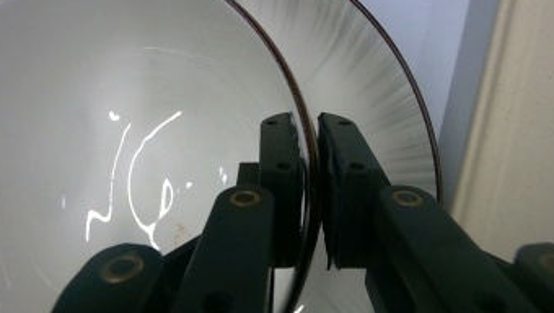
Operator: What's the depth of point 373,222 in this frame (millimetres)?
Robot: about 77 millimetres
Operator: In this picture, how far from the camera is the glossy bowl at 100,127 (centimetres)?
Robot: about 16.5 centimetres
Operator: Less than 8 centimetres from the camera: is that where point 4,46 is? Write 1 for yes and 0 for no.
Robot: 0
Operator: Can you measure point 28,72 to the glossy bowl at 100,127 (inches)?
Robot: about 1.4 inches
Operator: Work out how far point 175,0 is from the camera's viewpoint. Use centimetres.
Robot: about 12.3 centimetres
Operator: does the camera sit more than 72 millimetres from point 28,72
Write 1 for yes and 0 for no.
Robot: 1
